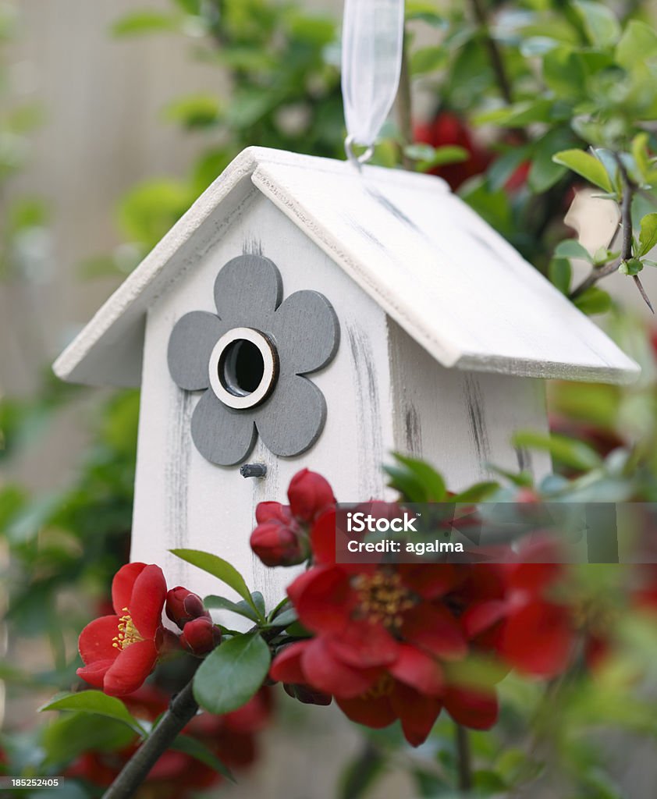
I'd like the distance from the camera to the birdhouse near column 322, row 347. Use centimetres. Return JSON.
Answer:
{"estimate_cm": 39.9}
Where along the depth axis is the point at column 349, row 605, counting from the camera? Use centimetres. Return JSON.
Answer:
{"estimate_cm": 35.7}
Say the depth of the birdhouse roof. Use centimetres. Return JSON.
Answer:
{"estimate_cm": 38.9}
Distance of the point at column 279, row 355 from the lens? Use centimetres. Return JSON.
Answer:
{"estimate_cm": 40.9}
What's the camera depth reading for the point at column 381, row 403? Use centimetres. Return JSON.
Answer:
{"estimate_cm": 38.8}
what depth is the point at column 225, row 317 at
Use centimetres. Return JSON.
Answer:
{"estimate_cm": 42.6}
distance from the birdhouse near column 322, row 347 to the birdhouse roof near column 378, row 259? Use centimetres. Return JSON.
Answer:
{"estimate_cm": 3.0}
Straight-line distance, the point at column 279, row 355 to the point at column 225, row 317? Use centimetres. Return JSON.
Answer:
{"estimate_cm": 2.6}
